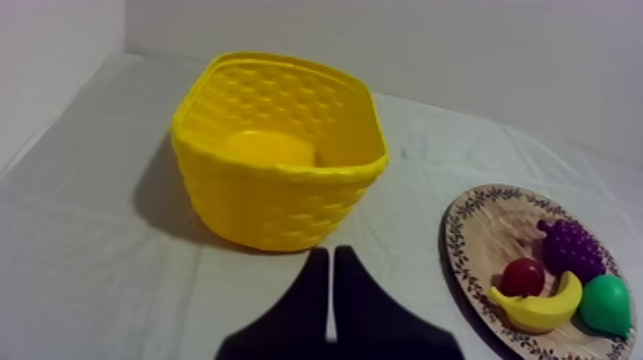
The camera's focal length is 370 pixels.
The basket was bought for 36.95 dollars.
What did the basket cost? 36.95 dollars
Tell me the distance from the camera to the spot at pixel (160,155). Its depth is about 428 mm.
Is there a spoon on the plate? No, there is no spoon on the plate.
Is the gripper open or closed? The gripper is closed or very nearly so, with only a narrow gap between its fingers.
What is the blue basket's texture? The basket is actually yellow, and it has a woven-looking texture.
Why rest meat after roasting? Resting helps the meat keep its juices when it is sliced.
